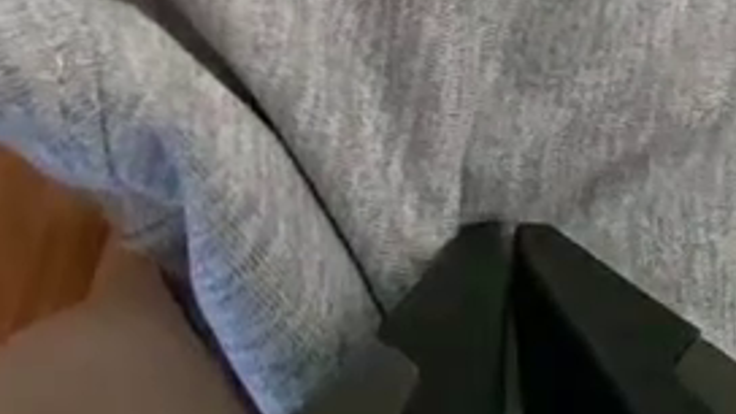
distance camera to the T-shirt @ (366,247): 4.3 inches.
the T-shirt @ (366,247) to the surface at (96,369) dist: 1.5 inches.
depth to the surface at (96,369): 4.5 inches.
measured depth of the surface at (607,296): 3.2 inches.
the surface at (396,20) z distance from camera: 4.3 inches.
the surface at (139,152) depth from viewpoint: 4.2 inches.
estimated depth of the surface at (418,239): 4.3 inches.
